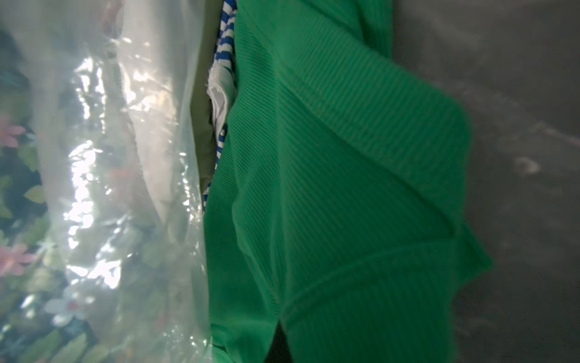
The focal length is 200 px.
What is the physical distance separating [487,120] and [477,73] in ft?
0.044

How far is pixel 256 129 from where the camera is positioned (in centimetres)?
10.4

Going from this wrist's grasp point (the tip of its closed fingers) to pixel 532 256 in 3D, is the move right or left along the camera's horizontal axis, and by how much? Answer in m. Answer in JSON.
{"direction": "right", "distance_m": 0.065}

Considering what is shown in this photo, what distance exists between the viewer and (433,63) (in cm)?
6.7

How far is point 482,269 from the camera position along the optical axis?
0.205ft

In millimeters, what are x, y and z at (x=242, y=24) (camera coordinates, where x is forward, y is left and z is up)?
(109, 29, 77)

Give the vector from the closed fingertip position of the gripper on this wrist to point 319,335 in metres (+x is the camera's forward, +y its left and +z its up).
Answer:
(-0.040, -0.006, 0.011)

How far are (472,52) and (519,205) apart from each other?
0.044 m

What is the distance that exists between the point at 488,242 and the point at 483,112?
37 mm

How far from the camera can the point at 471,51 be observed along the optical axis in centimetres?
6.2

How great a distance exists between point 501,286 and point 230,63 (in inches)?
5.84

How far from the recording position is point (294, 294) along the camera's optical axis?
2.47 inches

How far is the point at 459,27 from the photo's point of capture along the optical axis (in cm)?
6.3

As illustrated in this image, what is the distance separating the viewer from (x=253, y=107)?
10.5 cm

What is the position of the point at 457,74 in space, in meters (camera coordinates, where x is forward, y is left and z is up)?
(0.064, -0.051, 0.030)

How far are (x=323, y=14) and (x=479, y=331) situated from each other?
0.361 ft

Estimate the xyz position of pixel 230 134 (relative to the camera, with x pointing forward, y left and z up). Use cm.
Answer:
(11.8, 3.8, 2.4)

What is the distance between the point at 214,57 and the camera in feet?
0.405

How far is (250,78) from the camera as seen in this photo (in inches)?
4.20

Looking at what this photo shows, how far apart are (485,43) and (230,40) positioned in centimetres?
11.6

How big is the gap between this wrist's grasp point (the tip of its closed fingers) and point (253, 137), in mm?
75
